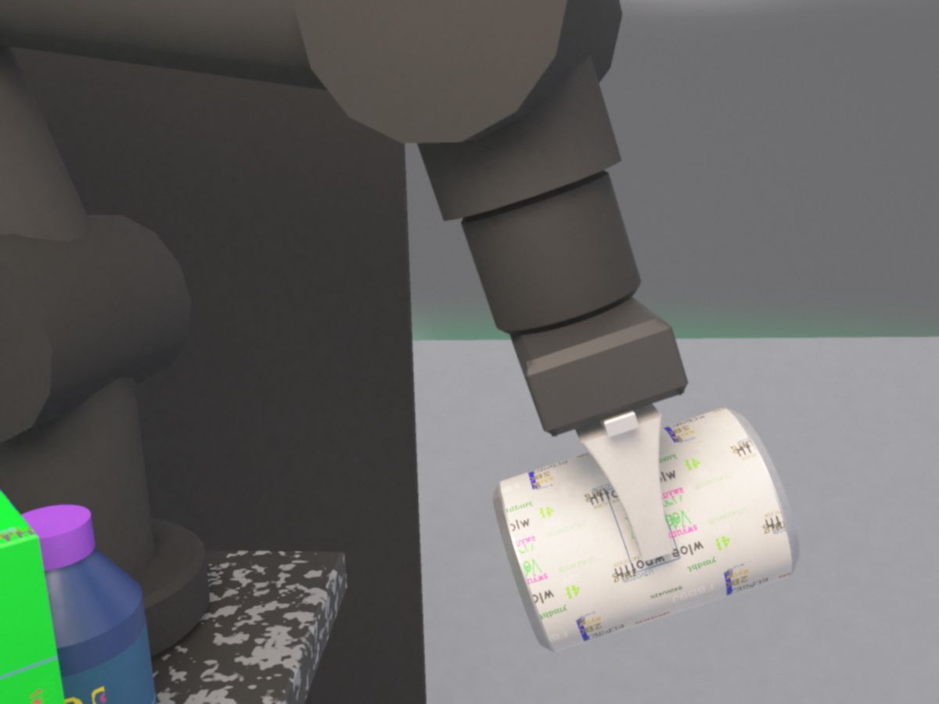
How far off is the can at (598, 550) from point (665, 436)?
About 5.7 centimetres.
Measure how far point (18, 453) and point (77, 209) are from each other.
About 12.3 centimetres.
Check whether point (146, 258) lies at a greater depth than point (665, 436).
Yes.
